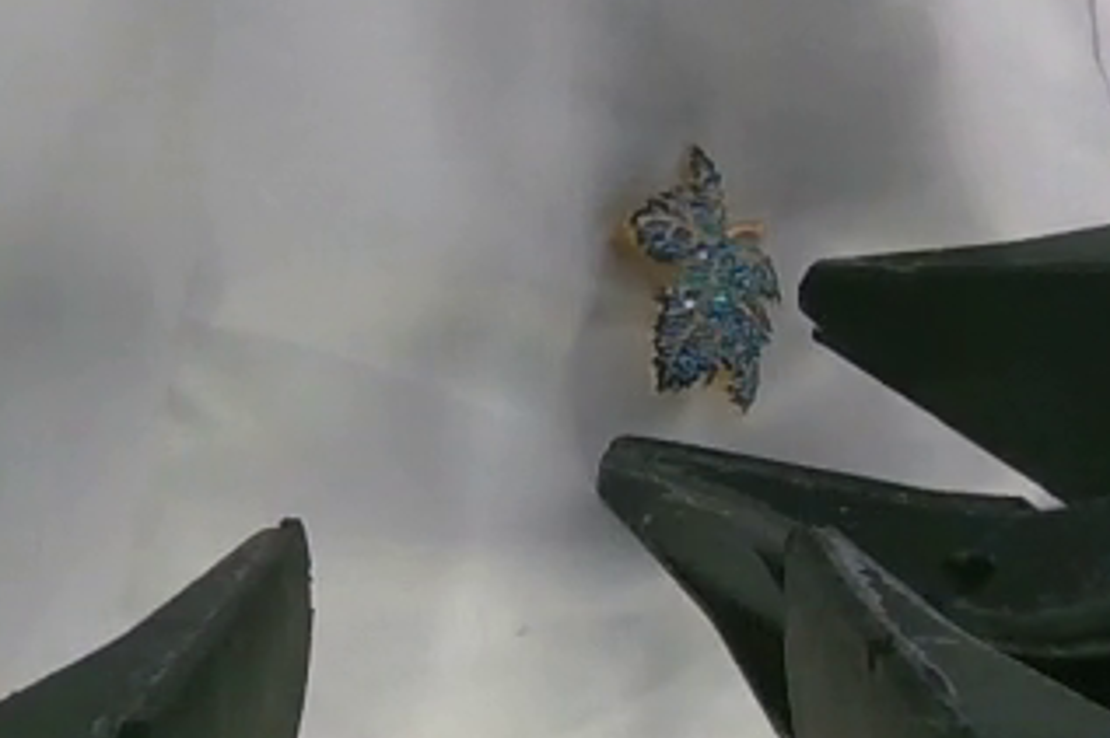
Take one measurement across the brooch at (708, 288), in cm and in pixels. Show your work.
Real span ≈ 3.9 cm
Opposite edges: (685, 160), (729, 397)
Span in the image = √((729 − 685)² + (397 − 160)²) = 241 px
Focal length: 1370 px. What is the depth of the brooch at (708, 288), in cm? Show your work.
Distance from the camera = focal length × real span ÷ span in the image = 1370 × 3.9 ÷ 241 = 22.2 cm
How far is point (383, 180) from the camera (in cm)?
18.2
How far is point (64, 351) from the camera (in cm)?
15.8
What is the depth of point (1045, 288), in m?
0.186
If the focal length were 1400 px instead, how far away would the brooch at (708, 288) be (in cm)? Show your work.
Distance from the camera = focal length × real span ÷ span in the image = 1400 × 3.9 ÷ 241 = 22.7 cm
